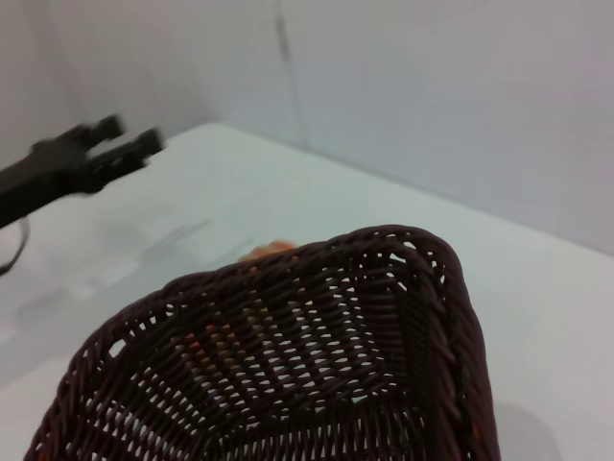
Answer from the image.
If you stretched a string from the surface at 336,110 straight to the basket near 307,375, how long would it be? Measure in centimetres.
~41.3 cm
The surface at 314,315 is how far from the camera? Measure in centimetres.
~40.2 cm
From the camera's point of view, is the surface at 96,254 more than 100 cm away?
nope
Which is further off, the basket near 307,375 or the surface at 321,174?
the surface at 321,174
